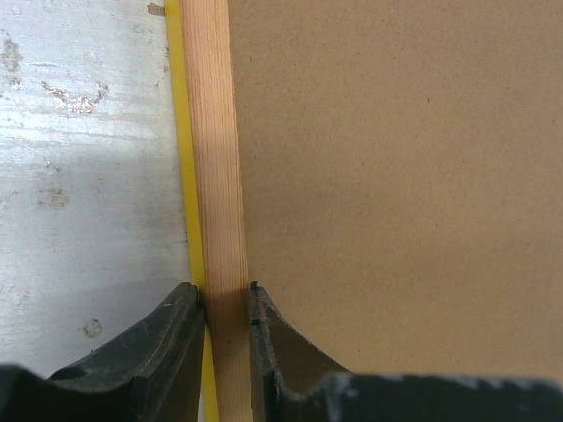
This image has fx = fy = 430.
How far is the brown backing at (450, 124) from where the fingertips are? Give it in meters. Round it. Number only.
0.12
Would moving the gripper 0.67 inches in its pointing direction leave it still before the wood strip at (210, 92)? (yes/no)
yes
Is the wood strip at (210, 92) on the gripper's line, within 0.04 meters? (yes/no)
no
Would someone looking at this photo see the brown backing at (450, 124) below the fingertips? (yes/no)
no
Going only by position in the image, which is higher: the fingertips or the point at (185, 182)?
the point at (185, 182)
